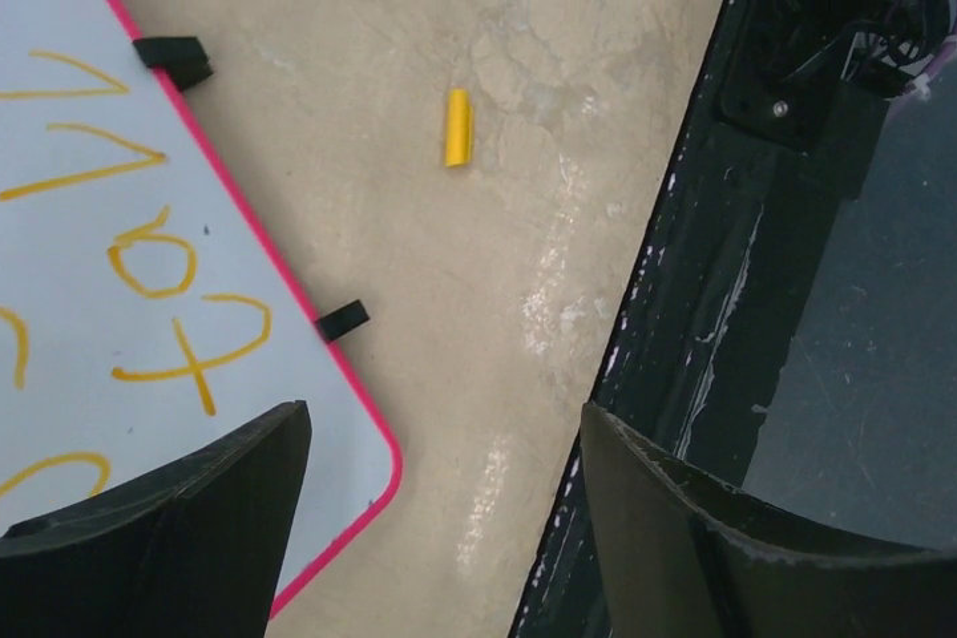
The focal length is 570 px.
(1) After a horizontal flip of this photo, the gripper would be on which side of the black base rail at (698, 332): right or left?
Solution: right
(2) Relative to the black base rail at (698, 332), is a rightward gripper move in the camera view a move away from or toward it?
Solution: toward
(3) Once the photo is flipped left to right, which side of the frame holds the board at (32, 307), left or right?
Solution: right
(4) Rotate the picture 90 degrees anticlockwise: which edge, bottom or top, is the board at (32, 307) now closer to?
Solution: bottom
